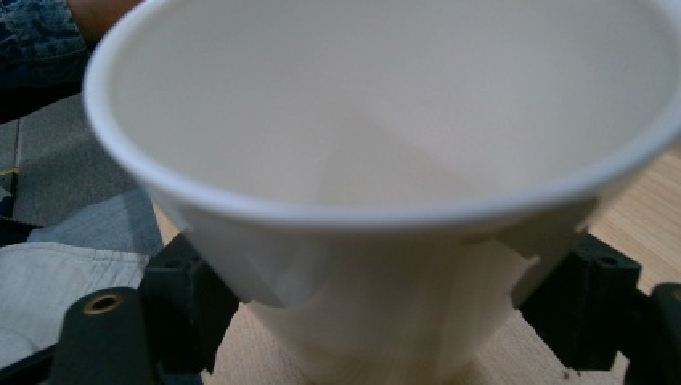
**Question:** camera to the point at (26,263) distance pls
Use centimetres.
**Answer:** 22.2 cm

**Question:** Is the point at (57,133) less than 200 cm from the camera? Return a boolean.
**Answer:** true

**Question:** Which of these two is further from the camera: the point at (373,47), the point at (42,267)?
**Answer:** the point at (42,267)

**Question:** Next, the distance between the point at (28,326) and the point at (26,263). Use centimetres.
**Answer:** 4.6 cm

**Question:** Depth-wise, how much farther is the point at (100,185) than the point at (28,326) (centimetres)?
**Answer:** 89.2 cm

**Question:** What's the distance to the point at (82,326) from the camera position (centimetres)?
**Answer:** 5.6 cm

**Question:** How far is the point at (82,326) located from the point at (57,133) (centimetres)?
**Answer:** 163.2 cm

